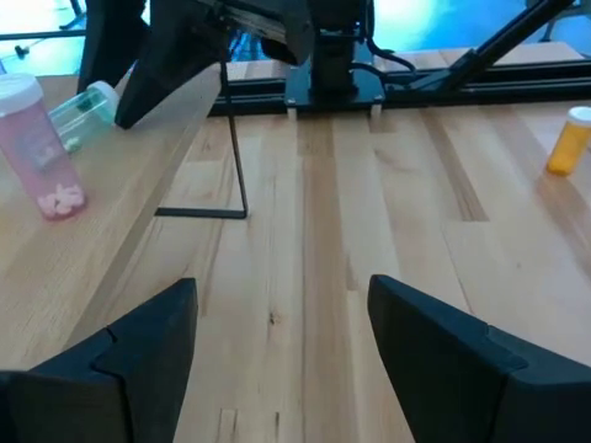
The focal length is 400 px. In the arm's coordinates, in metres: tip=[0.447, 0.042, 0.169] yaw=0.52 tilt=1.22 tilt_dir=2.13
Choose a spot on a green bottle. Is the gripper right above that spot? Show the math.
Green bottle: at (88, 110)
Spot straight below the gripper: below the picture
Offset right in the picture ~ -0.103 m
Offset up in the picture ~ 0.146 m
Picture right, in the arm's axes = (cos(yaw), sin(yaw)) = (cos(0.52), sin(0.52)) = (0.868, 0.497)
Picture up, in the arm's axes = (-sin(yaw), cos(yaw)) = (-0.497, 0.868)
Move = offset right * picture right + offset up * picture up = -0.103 * (0.868, 0.497) + 0.146 * (-0.497, 0.868) = (-0.162, 0.076) m
Goal = tip + move = (0.447, 0.042) + (-0.162, 0.076) = (0.285, 0.118) m
Length of the move = sqrt((-0.162)**2 + 0.076**2) = 0.179 m
Lined up (within 0.02 m)? 0.179 >= 0.02, so no
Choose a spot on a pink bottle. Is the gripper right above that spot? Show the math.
Pink bottle: at (32, 147)
Spot straight below the gripper: below the picture
Offset right in the picture ~ -0.098 m
Offset up in the picture ~ 0.075 m
Picture right, in the arm's axes = (cos(yaw), sin(yaw)) = (cos(0.52), sin(0.52)) = (0.868, 0.497)
Picture up, in the arm's axes = (-sin(yaw), cos(yaw)) = (-0.497, 0.868)
Move = offset right * picture right + offset up * picture up = -0.098 * (0.868, 0.497) + 0.075 * (-0.497, 0.868) = (-0.122, 0.016) m
Goal = tip + move = (0.447, 0.042) + (-0.122, 0.016) = (0.325, 0.058) m
Length of the move = sqrt((-0.122)**2 + 0.016**2) = 0.123 m
Lined up (within 0.02 m)? 0.123 >= 0.02, so no
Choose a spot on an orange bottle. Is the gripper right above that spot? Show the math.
Orange bottle: at (574, 139)
Spot straight below the gripper: below the picture
Offset right in the picture ~ 0.288 m
Offset up in the picture ~ 0.265 m
Picture right, in the arm's axes = (cos(yaw), sin(yaw)) = (cos(0.52), sin(0.52)) = (0.868, 0.497)
Picture up, in the arm's axes = (-sin(yaw), cos(yaw)) = (-0.497, 0.868)
Move = offset right * picture right + offset up * picture up = 0.288 * (0.868, 0.497) + 0.265 * (-0.497, 0.868) = (0.118, 0.373) m
Goal = tip + move = (0.447, 0.042) + (0.118, 0.373) = (0.565, 0.415) m
Length of the move = sqrt(0.118**2 + 0.373**2) = 0.391 m
Lined up (within 0.02 m)? 0.391 >= 0.02, so no
